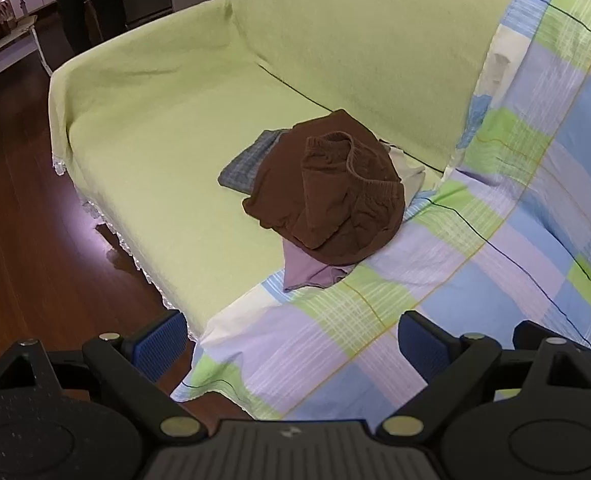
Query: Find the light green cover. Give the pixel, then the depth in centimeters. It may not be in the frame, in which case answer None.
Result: column 172, row 141, 83.0 centimetres
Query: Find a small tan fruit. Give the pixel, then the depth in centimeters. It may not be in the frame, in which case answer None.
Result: None
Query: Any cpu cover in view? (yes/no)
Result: no
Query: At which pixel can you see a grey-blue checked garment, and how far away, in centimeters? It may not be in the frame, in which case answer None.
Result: column 243, row 166, 74.9 centimetres
